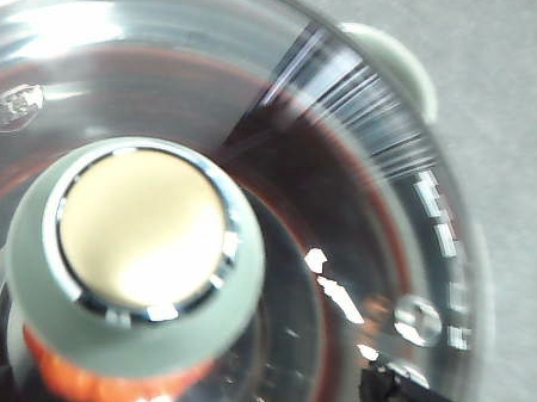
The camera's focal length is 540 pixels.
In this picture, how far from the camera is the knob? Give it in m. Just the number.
0.132
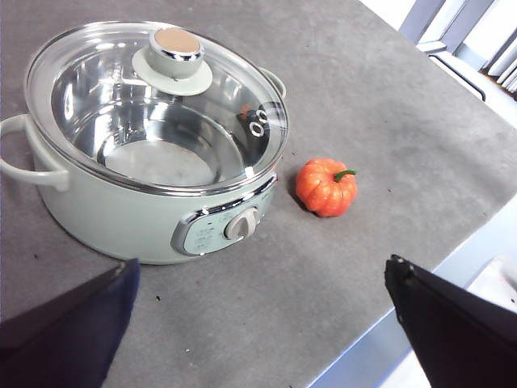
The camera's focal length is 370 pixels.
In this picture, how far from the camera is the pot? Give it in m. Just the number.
0.309
